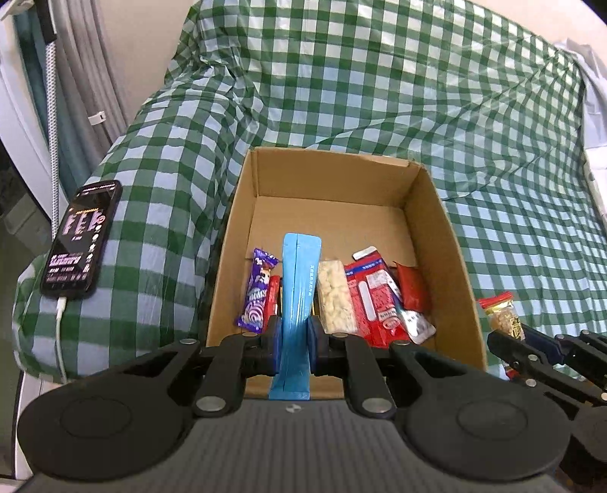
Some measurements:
Could you estimate how far the spot at pixel [430, 259] is from the camera? [centimetres]
Approximately 36.7cm

Work out how far the spot at pixel [171, 28] is from the camera's viewpoint. [centimetres]
Approximately 56.9cm

Guess how far the spot at pixel [156, 116] is from the lens. [centimetres]
Approximately 39.4cm

Depth of the spot at pixel [75, 355] from the viewer? [centimetres]
Approximately 18.5cm

Distance of the spot at pixel [198, 182] from the lens? [centimetres]
Approximately 37.5cm

How far does the spot at pixel [147, 322] lie from the point of view of this shot? [centimetres]
Approximately 24.6cm

Distance from the spot at pixel [430, 259] to the spot at pixel [510, 272]? [centimetres]
Approximately 23.1cm

